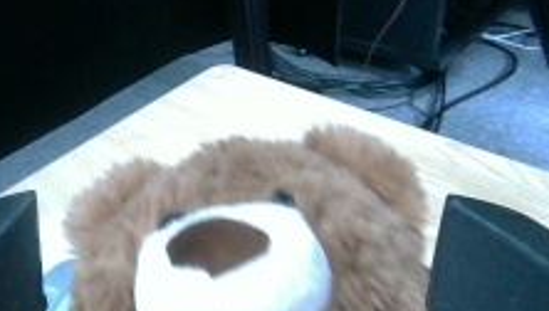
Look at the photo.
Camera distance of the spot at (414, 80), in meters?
About 1.808 m.

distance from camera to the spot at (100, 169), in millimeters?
557 mm from the camera.

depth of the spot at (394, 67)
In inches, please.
That's 71.9 in.

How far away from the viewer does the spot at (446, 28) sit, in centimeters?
It's roughly 179.4 cm from the lens.

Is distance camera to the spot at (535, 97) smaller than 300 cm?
Yes

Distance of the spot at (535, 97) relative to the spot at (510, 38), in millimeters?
roughly 351 mm

